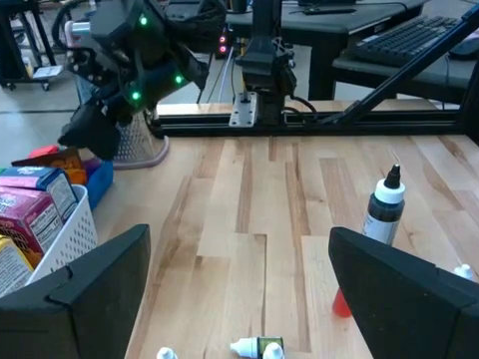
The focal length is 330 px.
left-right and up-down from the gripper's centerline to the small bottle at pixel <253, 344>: 2.9cm to the right and 18.6cm down
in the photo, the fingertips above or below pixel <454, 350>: Above
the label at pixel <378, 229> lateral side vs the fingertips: Right
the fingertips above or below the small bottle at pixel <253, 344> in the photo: Above
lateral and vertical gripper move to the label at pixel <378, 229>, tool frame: 17.7cm to the right and 11.8cm down
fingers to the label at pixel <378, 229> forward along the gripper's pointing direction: 22.6cm
